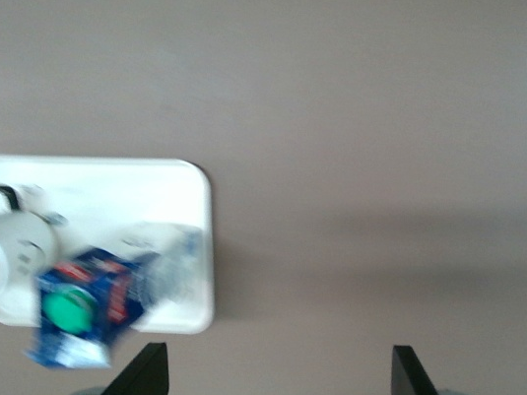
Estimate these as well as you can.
Depth-wise, along the approach, the white cup lies in front of the fingers by 26.9 cm.
The TCP must translate sideways to align with the white cup, by 30.9 cm left.
